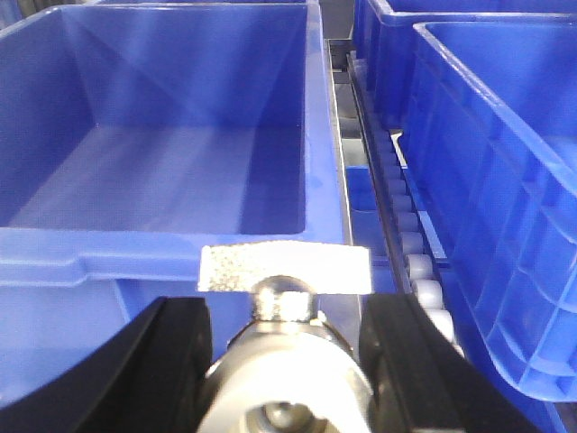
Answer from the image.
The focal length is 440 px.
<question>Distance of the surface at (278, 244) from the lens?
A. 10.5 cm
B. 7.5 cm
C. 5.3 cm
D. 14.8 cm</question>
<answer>A. 10.5 cm</answer>
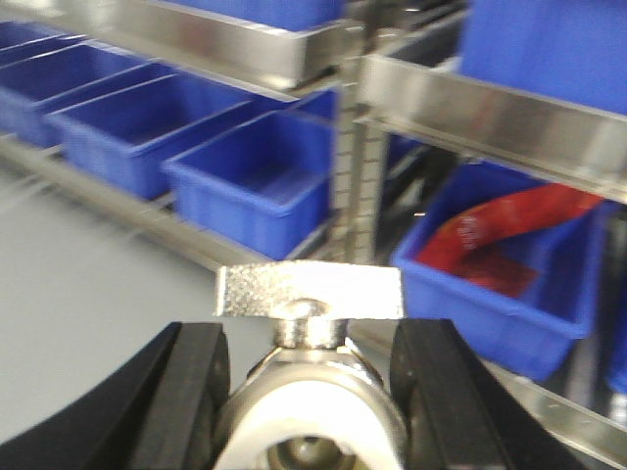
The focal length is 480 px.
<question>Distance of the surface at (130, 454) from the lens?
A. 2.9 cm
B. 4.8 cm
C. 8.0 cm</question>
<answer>C. 8.0 cm</answer>
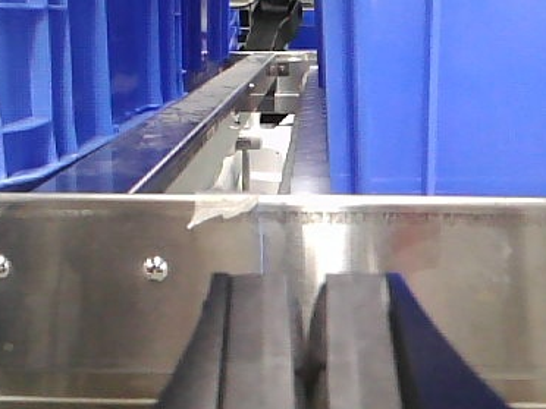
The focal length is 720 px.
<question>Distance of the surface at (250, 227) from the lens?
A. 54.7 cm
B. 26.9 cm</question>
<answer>B. 26.9 cm</answer>
